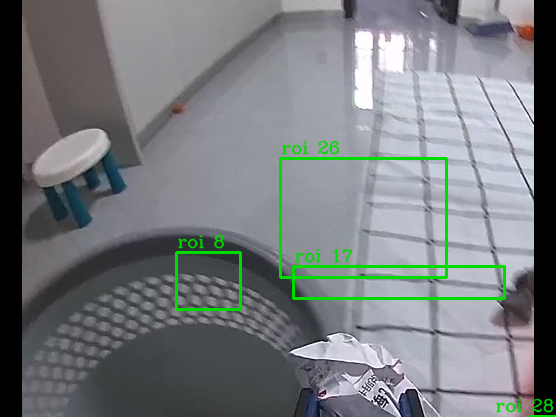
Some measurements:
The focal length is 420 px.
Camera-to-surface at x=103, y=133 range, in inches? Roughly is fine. 47
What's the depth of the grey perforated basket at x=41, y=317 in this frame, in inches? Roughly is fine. 11
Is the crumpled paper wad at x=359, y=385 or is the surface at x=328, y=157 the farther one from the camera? surface at x=328, y=157
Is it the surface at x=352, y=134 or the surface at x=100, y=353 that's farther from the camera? surface at x=352, y=134
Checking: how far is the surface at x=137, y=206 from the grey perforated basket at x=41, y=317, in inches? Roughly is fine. 38
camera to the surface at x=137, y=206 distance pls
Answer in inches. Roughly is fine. 47
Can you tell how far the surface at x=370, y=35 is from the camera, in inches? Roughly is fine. 96
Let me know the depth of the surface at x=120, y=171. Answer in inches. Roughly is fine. 55
